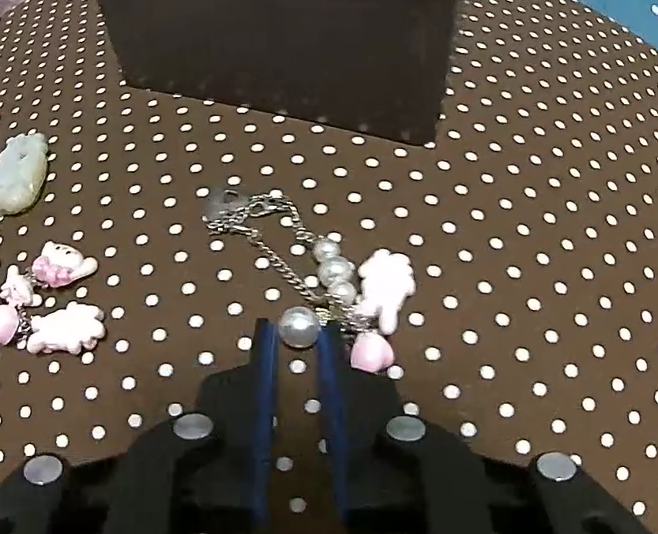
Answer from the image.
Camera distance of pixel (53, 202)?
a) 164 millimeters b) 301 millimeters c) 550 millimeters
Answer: a)
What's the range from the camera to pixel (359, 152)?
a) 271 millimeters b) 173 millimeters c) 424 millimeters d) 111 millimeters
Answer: b)
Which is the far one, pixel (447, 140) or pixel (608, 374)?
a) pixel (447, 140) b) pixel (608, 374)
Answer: a)
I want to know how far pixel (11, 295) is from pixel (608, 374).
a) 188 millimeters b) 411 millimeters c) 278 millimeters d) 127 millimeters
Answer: a)
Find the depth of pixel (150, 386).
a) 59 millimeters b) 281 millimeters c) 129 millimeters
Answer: c)
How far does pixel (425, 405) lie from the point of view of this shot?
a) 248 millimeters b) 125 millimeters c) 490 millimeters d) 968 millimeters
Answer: b)
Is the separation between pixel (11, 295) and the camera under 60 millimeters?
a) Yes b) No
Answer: b)
